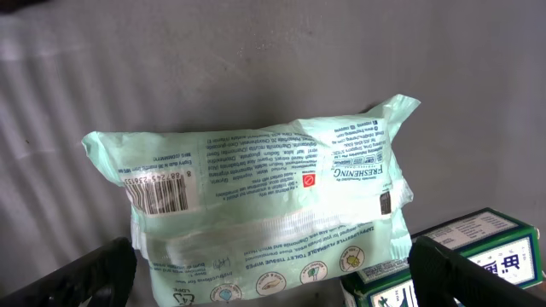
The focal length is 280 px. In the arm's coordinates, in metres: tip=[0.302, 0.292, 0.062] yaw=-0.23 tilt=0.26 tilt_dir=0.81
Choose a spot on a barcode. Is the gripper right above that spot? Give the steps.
Barcode: at (158, 196)
Going straight down, the gripper lands at: (267, 236)
Gap right in the picture ≈ -0.038 m
Gap up in the picture ≈ 0.019 m
Picture right, in the arm's axes = (cos(yaw), sin(yaw)) = (cos(-0.23), sin(-0.23)) = (0.974, -0.228)
Picture up, in the arm's axes = (-sin(yaw), cos(yaw)) = (0.228, 0.974)
Move = gap right · picture right + gap up · picture up = -0.038 · (0.974, -0.228) + 0.019 · (0.228, 0.974) = (-0.033, 0.027) m
New position = tip + move = (0.302, 0.292) + (-0.033, 0.027) = (0.269, 0.319) m
Distance to move = √((-0.033)² + 0.027²) = 0.043 m
Lined up (within 0.02 m)? 0.043 ≥ 0.02, so no
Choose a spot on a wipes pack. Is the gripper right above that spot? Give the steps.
Wipes pack: at (266, 212)
Going straight down, the gripper lands at: (267, 236)
Gap right in the picture ≈ 0.000 m
Gap up in the picture ≈ 0.009 m
Picture right, in the arm's axes = (cos(yaw), sin(yaw)) = (cos(-0.23), sin(-0.23)) = (0.974, -0.228)
Picture up, in the arm's axes = (-sin(yaw), cos(yaw)) = (0.228, 0.974)
Move = gap right · picture right + gap up · picture up = 0.000 · (0.974, -0.228) + 0.009 · (0.228, 0.974) = (0.002, 0.009) m
New position = tip + move = (0.302, 0.292) + (0.002, 0.009) = (0.304, 0.301) m
Distance to move = √(0.002² + 0.009²) = 0.009 m
Lined up (within 0.02 m)? 0.009 < 0.02, so yes
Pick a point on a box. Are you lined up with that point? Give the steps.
Box: at (491, 238)
Going straight down, the gripper lands at: (267, 236)
Gap right in the picture ≈ 0.114 m
Gap up in the picture ≈ -0.016 m
Picture right, in the arm's axes = (cos(yaw), sin(yaw)) = (cos(-0.23), sin(-0.23)) = (0.974, -0.228)
Picture up, in the arm's axes = (-sin(yaw), cos(yaw)) = (0.228, 0.974)
Move = gap right · picture right + gap up · picture up = 0.114 · (0.974, -0.228) + (-0.016) · (0.228, 0.974) = (0.107, -0.042) m
New position = tip + move = (0.302, 0.292) + (0.107, -0.042) = (0.409, 0.250) m
Distance to move = √(0.107² + (-0.042)²) = 0.115 m
Lined up (within 0.02 m)? 0.115 ≥ 0.02, so no
